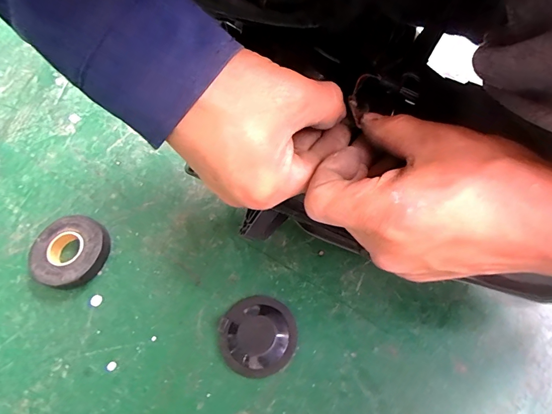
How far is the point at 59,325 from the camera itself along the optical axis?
45.3 centimetres

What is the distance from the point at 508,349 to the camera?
0.378 meters

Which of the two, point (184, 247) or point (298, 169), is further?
point (184, 247)

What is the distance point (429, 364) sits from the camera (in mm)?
385

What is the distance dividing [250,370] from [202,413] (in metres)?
0.065

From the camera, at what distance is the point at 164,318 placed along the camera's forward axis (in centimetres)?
44.5

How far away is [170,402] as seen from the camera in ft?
1.322

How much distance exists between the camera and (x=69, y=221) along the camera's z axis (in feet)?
1.610

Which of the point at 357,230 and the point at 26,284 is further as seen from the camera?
the point at 26,284

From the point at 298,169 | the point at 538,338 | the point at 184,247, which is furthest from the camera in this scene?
the point at 184,247

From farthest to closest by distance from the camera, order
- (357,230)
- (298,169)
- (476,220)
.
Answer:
(298,169), (357,230), (476,220)

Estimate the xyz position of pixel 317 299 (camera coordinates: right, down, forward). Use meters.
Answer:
(0.048, 0.105, 0.428)

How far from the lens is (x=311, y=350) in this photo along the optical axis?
15.98 inches

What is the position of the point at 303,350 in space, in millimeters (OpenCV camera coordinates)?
(31, 155, 407)

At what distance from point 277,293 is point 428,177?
0.302 meters

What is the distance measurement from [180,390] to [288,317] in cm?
13.4

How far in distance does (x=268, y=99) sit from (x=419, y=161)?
0.078m

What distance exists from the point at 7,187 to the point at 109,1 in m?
0.487

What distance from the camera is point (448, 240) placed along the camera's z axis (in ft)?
0.538

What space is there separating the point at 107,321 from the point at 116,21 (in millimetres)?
377

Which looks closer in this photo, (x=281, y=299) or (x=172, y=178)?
(x=281, y=299)

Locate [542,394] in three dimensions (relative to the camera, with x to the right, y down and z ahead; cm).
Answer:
(26.8, 18.9, 35.7)

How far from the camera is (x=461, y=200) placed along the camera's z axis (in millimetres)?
159
